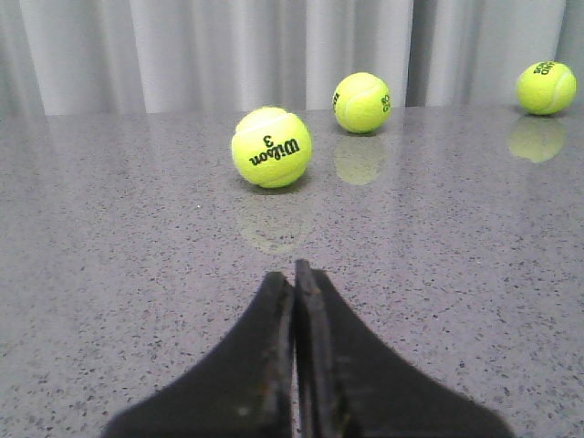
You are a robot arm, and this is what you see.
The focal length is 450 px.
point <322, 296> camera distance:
4.0 inches
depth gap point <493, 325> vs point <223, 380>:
6.2 inches
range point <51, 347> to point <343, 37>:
21.1 inches
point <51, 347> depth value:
8.8 inches
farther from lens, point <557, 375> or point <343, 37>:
Point <343, 37>
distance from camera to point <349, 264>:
11.1 inches
